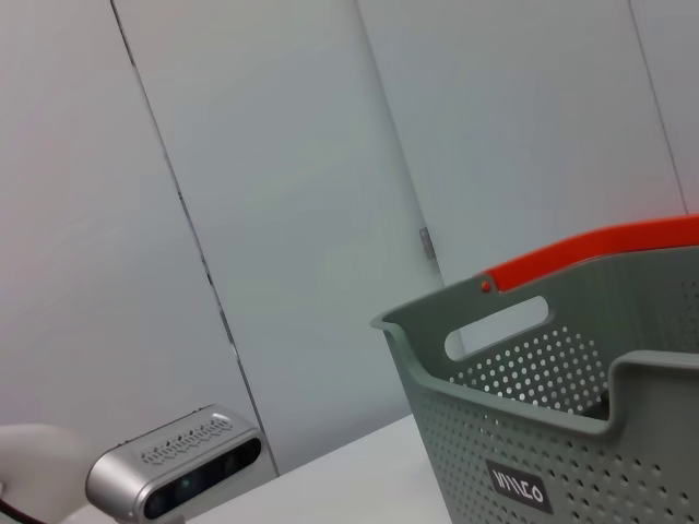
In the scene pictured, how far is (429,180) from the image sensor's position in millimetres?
872

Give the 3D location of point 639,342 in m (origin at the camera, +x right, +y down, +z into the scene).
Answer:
(0.254, 0.070, 0.598)

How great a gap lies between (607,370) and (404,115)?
432 millimetres

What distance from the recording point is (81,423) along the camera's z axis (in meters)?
0.831

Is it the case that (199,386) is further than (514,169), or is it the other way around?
(199,386)

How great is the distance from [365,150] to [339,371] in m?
0.308

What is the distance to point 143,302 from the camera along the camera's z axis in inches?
33.45

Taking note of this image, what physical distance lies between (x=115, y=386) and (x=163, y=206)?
0.775 feet

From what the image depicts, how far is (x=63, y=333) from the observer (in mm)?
828

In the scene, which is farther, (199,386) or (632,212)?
(199,386)

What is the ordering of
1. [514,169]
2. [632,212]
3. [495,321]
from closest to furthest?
1. [632,212]
2. [514,169]
3. [495,321]

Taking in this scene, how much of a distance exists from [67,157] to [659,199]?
0.673 metres

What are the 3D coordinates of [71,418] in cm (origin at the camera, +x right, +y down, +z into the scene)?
(-35.4, 19.1, 82.9)

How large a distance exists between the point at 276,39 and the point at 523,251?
0.433 m

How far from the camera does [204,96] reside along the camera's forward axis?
86.7 cm

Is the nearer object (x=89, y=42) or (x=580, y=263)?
(x=580, y=263)

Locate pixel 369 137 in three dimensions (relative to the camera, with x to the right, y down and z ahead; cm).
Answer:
(1.8, -17.6, 91.3)

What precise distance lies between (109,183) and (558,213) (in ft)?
1.786

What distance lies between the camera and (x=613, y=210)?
619 millimetres

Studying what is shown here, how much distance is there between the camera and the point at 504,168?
739 mm

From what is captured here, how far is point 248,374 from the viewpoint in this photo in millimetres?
881

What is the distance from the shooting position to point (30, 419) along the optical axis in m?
0.816

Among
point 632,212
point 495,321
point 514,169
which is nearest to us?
point 632,212
